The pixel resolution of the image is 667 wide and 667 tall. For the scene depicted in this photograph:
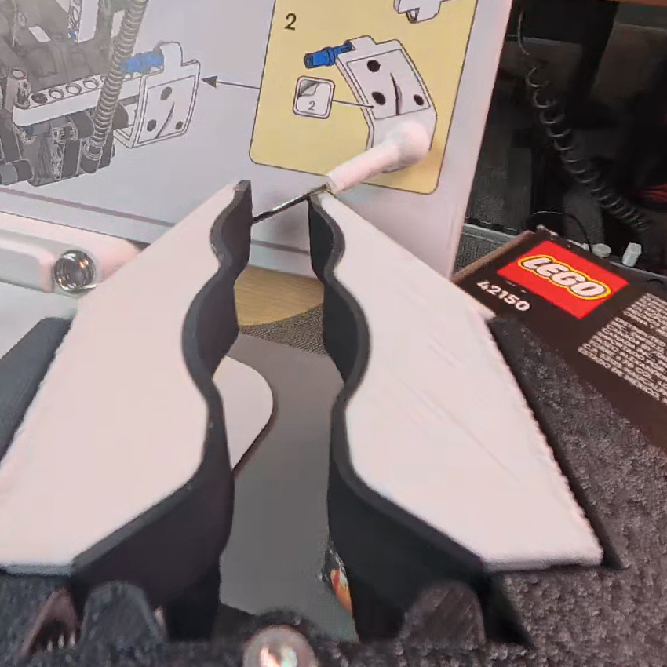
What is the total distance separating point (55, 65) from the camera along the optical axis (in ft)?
0.500

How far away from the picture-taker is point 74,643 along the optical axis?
0.065 metres

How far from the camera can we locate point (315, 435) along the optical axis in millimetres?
332

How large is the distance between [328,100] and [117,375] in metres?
0.093

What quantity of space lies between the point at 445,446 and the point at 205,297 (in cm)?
4.3

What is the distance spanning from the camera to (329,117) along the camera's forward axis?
0.149 metres

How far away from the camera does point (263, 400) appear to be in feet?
1.116

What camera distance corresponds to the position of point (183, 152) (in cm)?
15.5

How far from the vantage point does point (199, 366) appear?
9.0cm

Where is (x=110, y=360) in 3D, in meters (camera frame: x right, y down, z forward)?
(-0.031, 0.003, 0.086)

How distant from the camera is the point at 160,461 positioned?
74 mm

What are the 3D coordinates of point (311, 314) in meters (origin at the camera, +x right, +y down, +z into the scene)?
(-0.017, -0.016, 0.408)

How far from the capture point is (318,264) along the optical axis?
13.0 centimetres

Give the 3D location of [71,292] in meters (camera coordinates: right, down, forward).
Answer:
(-0.069, -0.012, 0.159)
